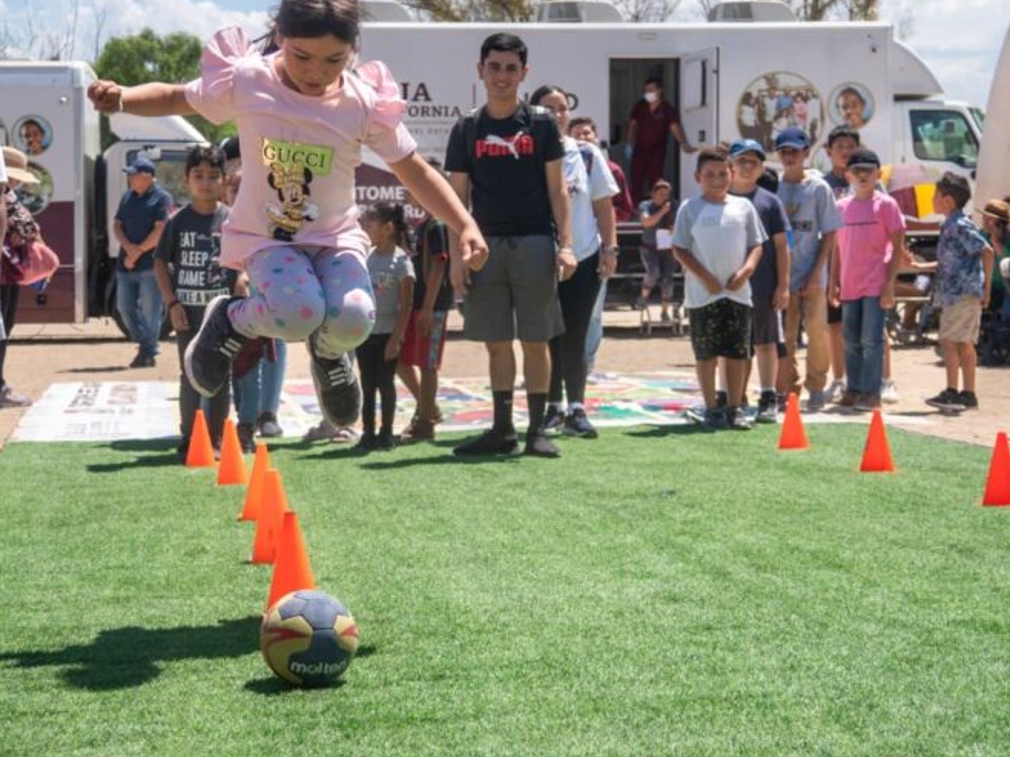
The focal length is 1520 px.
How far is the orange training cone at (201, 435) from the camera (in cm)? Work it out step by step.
Opposite edges: (200, 409), (200, 468)
Physical span ≈ 32.5 cm
Span in pixels = 468 - 409 = 59 px
Depth = focal length · physical span / span in pixels = 1520 · 32.5 / 59 = 837.3 cm
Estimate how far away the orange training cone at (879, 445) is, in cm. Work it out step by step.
Opposite edges: (876, 409), (876, 473)
Physical span ≈ 32.9 cm
Span in pixels = 473 - 409 = 64 px
Depth = focal length · physical span / span in pixels = 1520 · 32.9 / 64 = 781.4 cm
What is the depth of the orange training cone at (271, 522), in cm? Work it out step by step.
Opposite edges: (277, 470), (260, 564)
Physical span ≈ 35.2 cm
Span in pixels = √((277 - 260)² + (564 - 470)²) = 96 px
Depth = focal length · physical span / span in pixels = 1520 · 35.2 / 96 = 557.3 cm
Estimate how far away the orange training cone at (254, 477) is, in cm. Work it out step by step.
Opposite edges: (265, 443), (247, 520)
Physical span ≈ 34.1 cm
Span in pixels = √((265 - 247)² + (520 - 443)²) = 79 px
Depth = focal length · physical span / span in pixels = 1520 · 34.1 / 79 = 656.1 cm
